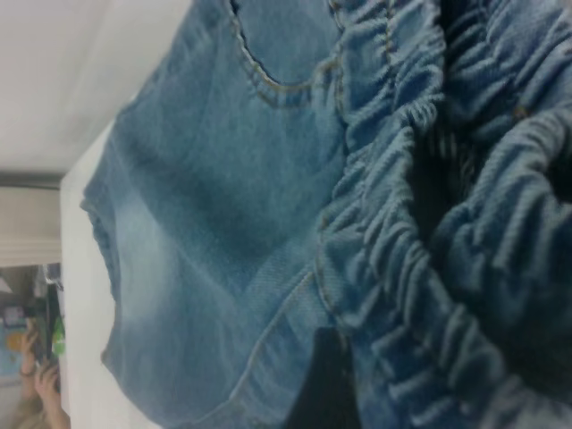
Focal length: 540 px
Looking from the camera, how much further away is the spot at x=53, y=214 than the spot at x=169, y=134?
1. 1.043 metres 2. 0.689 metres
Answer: 2. 0.689 metres
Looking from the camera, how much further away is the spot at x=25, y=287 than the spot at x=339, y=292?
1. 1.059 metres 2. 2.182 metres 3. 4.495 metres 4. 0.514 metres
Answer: 2. 2.182 metres
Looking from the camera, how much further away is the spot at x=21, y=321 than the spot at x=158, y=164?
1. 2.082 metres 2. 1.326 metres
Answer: 1. 2.082 metres
